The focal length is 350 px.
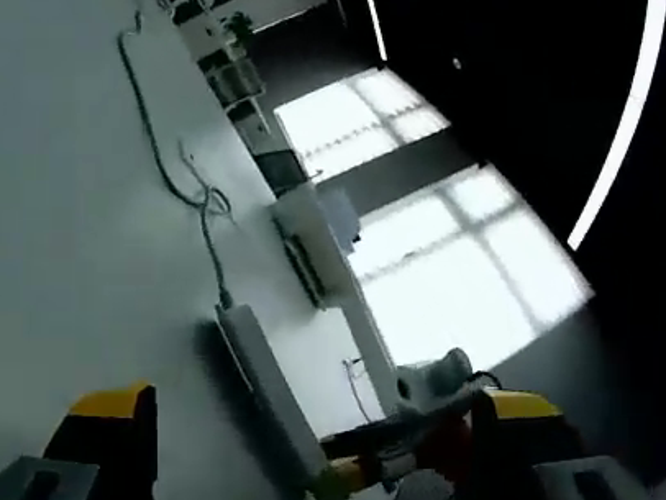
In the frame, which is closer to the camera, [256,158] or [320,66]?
[256,158]

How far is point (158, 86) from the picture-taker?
438mm

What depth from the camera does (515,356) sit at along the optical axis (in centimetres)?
239.1

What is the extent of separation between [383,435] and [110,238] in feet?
1.12

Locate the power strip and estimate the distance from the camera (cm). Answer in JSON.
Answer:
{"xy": [261, 387], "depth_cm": 27.2}

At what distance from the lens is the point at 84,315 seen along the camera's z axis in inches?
5.98

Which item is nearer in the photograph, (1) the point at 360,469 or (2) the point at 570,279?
(1) the point at 360,469

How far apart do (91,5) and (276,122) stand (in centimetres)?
431.8

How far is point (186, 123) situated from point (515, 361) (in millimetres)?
2755

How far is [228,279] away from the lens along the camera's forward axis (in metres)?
0.43

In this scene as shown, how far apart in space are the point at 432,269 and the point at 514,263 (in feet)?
2.50

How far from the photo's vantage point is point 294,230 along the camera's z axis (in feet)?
3.64

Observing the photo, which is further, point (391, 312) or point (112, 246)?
point (391, 312)

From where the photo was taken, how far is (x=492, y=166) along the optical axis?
10.632 feet

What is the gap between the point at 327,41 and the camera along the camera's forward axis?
5.12 metres

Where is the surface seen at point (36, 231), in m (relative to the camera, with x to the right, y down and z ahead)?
(-0.158, -0.008, 0.134)

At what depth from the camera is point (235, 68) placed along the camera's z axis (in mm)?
2746

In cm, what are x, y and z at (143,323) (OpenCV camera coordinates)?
(-12.9, 5.3, 20.8)
